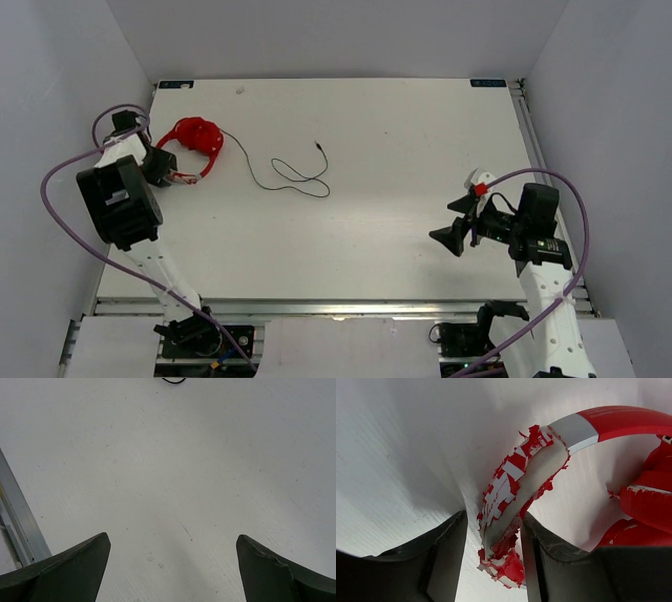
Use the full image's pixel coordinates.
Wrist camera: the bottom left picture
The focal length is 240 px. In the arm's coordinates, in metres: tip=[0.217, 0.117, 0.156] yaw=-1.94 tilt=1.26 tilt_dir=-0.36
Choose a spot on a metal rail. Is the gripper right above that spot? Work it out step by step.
Metal rail: at (10, 516)
Spot straight below the gripper: (182, 571)
Gap right in the image: about -0.234 m
Gap up in the image: about 0.072 m
Image right, in the arm's axes = (cos(yaw), sin(yaw)) = (cos(-1.94), sin(-1.94)) = (-0.361, -0.933)
Image up, in the arm's axes = (-sin(yaw), cos(yaw)) = (0.933, -0.361)
Move = gap right * image right + gap up * image up = -0.234 * (-0.361, -0.933) + 0.072 * (0.933, -0.361) = (0.152, 0.192) m
Target = tip + move = (0.217, 0.117) + (0.152, 0.192) = (0.369, 0.309) m
Distance to move = sqrt(0.152^2 + 0.192^2) = 0.245 m
Lined up (within 0.02 m)? 0.245 >= 0.02, so no
